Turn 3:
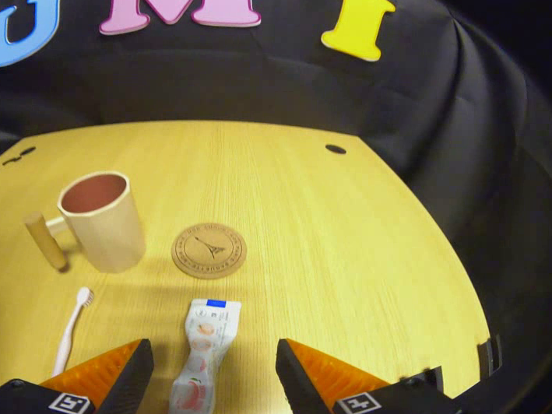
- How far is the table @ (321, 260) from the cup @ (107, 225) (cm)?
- around 25.4 centimeters
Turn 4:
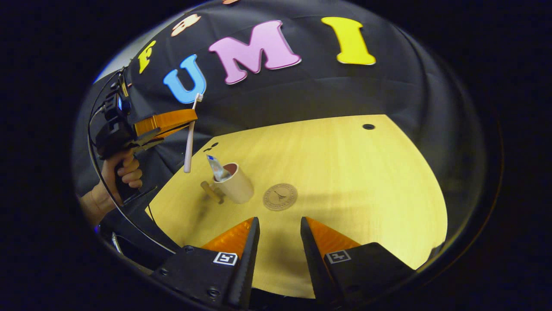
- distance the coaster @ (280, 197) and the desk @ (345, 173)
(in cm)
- around 18.8 centimeters
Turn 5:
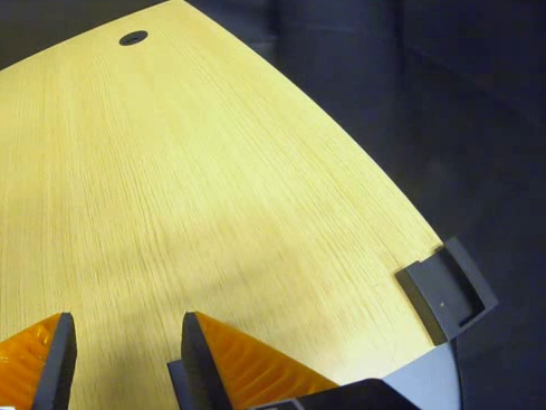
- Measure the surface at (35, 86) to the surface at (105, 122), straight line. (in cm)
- around 23.3 centimeters
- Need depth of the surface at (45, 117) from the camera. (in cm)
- around 42.4 centimeters
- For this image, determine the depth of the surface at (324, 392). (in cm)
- around 9.1 centimeters
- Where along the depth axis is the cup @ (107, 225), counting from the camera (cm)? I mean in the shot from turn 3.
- around 19.2 centimeters
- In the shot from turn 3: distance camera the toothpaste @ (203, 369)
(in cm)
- around 14.9 centimeters
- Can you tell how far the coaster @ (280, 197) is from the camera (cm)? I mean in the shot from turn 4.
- around 34.6 centimeters
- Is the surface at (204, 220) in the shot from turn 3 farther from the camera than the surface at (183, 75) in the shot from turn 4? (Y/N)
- N
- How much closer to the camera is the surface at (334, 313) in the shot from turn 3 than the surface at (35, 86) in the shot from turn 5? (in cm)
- 23.3 centimeters
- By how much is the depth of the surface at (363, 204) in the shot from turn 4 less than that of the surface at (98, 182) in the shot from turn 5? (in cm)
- 9.9 centimeters
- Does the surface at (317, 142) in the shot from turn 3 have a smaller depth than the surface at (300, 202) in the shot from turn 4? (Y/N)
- N
